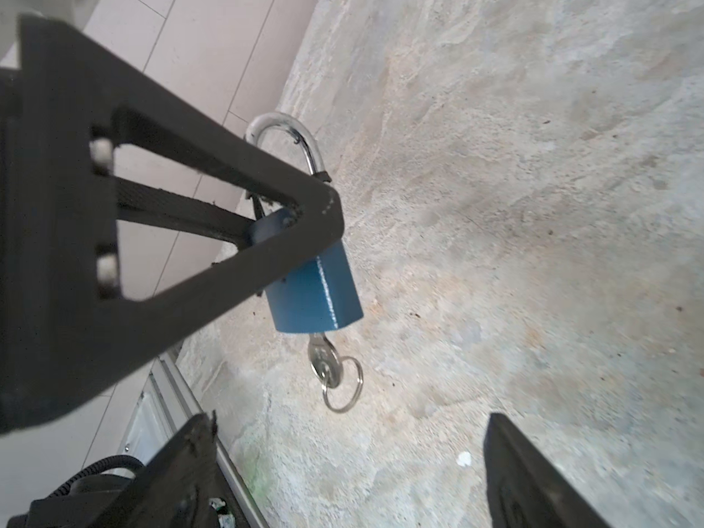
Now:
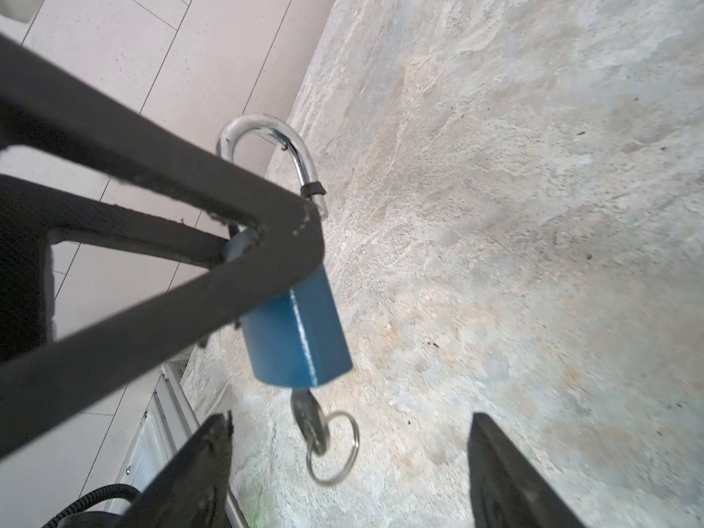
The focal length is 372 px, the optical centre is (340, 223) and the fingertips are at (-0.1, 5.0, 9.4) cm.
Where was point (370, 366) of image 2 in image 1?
[359, 337]
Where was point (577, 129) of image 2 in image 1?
[543, 118]
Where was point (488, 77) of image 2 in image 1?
[466, 69]
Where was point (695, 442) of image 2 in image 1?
[629, 384]
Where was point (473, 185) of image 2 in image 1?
[452, 170]
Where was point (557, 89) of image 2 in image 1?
[527, 81]
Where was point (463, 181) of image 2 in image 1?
[443, 166]
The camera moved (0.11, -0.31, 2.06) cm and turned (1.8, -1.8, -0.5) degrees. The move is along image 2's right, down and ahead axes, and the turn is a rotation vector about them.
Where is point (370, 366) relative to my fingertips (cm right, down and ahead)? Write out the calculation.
Same point in image 1: (359, 337)
Lens distortion: small, but non-square pixels can throw off triangulation
Estimated depth ≈ 26.8 cm
Right of the camera ≈ 2.2 cm
Down from the camera ≈ 9.6 cm
Offset = (right, down, depth) - fingertips = (2.2, 9.6, 26.8) - (-0.1, 5.0, 9.4) = (2.3, 4.6, 17.4) cm
Between the fingers? no
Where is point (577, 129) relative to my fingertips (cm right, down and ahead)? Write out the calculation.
Same point in image 1: (543, 118)
Lens distortion: small
With the camera's turn undone = (543, 118) rotated by (-1.8, 1.8, 0.5) degrees = (558, 131)
Parallax in x = 558 - 577 = -19 px
Pixels from centre = 558 - 340 = 218 px
Depth = (focal length · move right - pixels from centre · move ahead) / parallax = (372 · 0.11 - 218 · 2.06) / (-19) = (40.92 - 449.08) / (-19) = -408.16 / (-19) = 21.5 cm
Right of the camera ≈ 13.8 cm
Down from the camera ≈ -5.1 cm
Offset = (right, down, depth) - fingertips = (13.8, -5.1, 21.5) - (-0.1, 5.0, 9.4) = (13.9, -10.1, 12.1) cm
Between the fingers? no
